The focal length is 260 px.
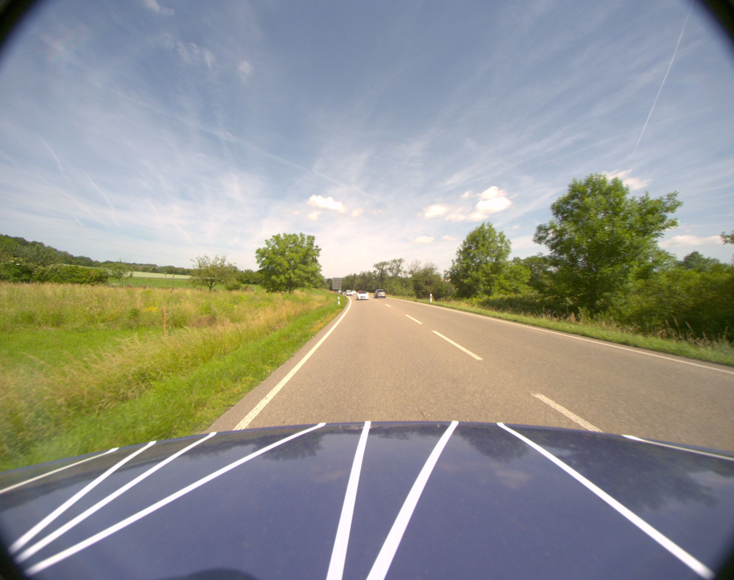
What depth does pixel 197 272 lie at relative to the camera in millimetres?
33635

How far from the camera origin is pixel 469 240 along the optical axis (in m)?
35.3

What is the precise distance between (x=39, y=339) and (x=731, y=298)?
83.0ft

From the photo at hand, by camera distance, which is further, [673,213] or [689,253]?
[689,253]

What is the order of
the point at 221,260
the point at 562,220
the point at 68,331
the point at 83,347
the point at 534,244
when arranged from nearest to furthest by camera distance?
the point at 83,347 < the point at 68,331 < the point at 562,220 < the point at 534,244 < the point at 221,260

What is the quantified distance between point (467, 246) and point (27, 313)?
39937mm

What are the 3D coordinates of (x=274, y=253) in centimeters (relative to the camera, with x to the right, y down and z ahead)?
(-1309, -550, 3608)

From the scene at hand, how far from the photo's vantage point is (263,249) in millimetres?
34619

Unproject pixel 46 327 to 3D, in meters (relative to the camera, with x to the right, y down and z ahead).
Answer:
(-13.85, 1.49, 11.09)

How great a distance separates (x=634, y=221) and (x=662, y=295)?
29.1ft

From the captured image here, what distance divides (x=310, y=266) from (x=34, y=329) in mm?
28754

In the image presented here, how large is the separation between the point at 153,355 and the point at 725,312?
16643mm

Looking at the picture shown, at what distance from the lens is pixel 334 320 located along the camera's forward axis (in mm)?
14622

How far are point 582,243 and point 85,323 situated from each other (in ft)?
90.2

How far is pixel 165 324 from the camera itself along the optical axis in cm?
1236

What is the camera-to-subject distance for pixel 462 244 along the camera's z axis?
3719 centimetres

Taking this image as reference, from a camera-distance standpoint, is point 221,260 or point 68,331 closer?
point 68,331

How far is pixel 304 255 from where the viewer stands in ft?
119

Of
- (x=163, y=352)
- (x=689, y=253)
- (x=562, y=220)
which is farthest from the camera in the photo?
(x=689, y=253)

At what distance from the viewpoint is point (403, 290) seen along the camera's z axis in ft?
196

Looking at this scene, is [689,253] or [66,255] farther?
[689,253]

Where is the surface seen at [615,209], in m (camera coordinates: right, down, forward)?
(16.52, -5.54, 17.24)

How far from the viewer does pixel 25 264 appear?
31.5m
